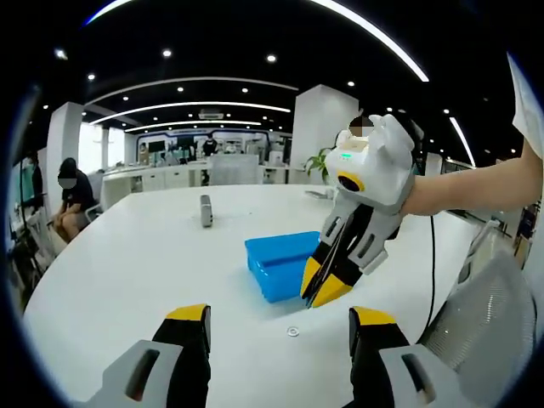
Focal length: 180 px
**Question:** Is the point at (312,337) more remote from the camera than the container located at (280,259)? Answer in JSON.
**Answer:** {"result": false}

**Question:** If you stretched a string from the container located at (280,259) straight to the point at (312,337), how long would it be (mm)? Answer in JSON.
**Answer:** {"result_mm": 187}

**Question:** Who's closer to the camera, the point at (380,166) or the point at (329,135)? Answer in JSON.
**Answer:** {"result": "point at (380,166)"}

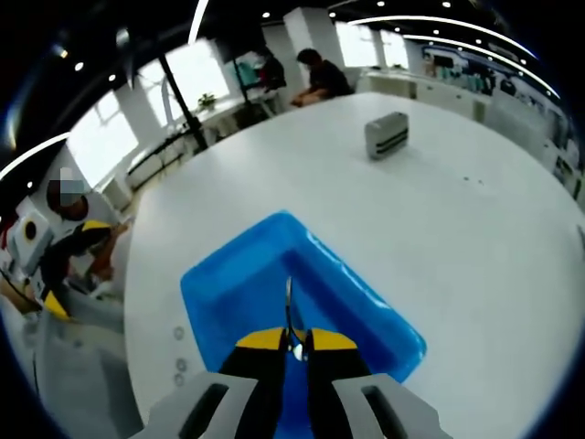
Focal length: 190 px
**Question:** Is the point at (396,183) more remote from the camera than the point at (319,85)? Answer in JSON.
**Answer:** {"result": false}

**Question:** If you stretched a string from the point at (326,69) straight to the point at (261,149), how long would it be (mm)? Answer in JSON.
**Answer:** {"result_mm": 1668}

**Question:** Who's closer to the camera, the point at (326,69) or the point at (338,281)? Answer in JSON.
**Answer:** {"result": "point at (338,281)"}

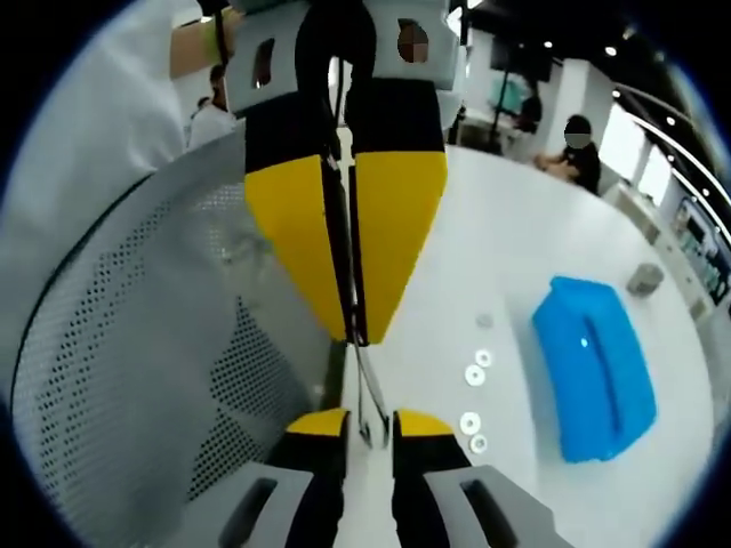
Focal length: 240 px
**Question:** Is the point at (479,295) more remote from the camera than the point at (409,436)? Answer in JSON.
**Answer:** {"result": true}

**Question:** If you stretched a string from the washers located at (474,375) straight to the point at (479,295), how long would it be (mm)? Answer in JSON.
**Answer:** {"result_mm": 86}

**Question:** Who's closer to the camera, the washers located at (474,375) or the point at (224,428)? Answer in JSON.
**Answer:** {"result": "point at (224,428)"}

